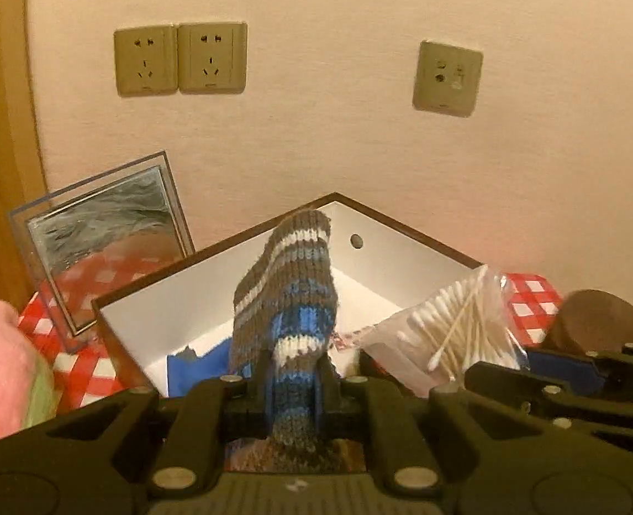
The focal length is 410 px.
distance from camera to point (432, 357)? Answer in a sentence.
The camera is 193 mm from point (432, 357).
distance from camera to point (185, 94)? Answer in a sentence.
The camera is 473 mm from point (185, 94).
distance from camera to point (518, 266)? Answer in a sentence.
The camera is 635 mm from point (518, 266).
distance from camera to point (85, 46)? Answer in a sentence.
The camera is 421 mm from point (85, 46).
